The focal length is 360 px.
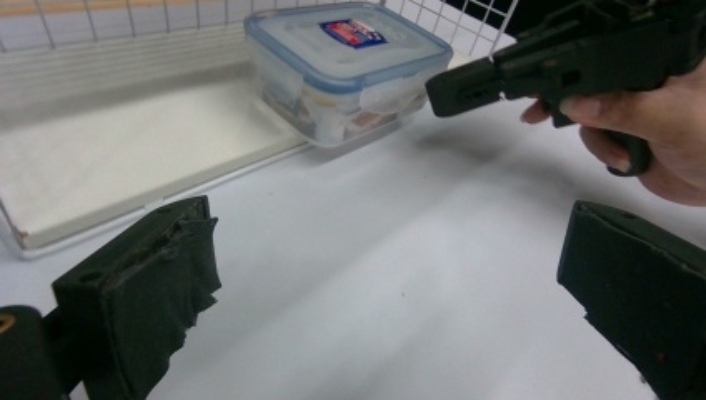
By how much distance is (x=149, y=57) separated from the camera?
0.258 m

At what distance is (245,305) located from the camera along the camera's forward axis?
0.534ft

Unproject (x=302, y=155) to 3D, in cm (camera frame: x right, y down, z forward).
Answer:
(-3.4, -3.0, 24.2)

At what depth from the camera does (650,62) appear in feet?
0.566

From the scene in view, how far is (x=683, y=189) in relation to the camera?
21.8 cm

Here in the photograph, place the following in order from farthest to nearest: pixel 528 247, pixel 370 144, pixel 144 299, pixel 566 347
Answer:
1. pixel 370 144
2. pixel 528 247
3. pixel 566 347
4. pixel 144 299

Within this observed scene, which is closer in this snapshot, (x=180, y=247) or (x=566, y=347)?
(x=180, y=247)

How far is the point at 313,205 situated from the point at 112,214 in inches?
3.98

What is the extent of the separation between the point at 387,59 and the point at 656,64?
0.441 ft

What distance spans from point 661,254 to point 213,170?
0.192 m

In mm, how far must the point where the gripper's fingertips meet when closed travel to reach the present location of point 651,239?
65

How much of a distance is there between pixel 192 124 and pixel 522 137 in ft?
0.871

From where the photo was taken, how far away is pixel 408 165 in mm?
258

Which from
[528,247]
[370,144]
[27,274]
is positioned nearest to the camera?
[27,274]

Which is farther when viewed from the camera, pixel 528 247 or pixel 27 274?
pixel 528 247

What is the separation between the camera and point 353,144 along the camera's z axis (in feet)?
0.861

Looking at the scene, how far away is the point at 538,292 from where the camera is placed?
0.201m

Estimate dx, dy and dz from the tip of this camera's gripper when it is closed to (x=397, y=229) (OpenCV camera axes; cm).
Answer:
(1.6, 1.0, 10.0)

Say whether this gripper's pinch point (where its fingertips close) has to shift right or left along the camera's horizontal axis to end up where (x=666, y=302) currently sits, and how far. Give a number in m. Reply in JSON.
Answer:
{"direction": "right", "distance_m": 0.048}

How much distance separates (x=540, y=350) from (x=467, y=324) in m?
0.038

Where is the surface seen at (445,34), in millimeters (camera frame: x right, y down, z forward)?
(117, -212, 458)

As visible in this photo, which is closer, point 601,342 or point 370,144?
point 601,342

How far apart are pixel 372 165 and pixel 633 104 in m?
0.150

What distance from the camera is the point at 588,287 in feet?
0.271

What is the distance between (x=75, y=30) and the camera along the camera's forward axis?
250 millimetres

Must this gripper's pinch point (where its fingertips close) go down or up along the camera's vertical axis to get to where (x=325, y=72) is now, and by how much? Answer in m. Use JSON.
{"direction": "up", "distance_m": 0.076}

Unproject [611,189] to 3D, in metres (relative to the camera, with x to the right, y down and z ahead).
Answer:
(0.209, -0.009, 0.289)
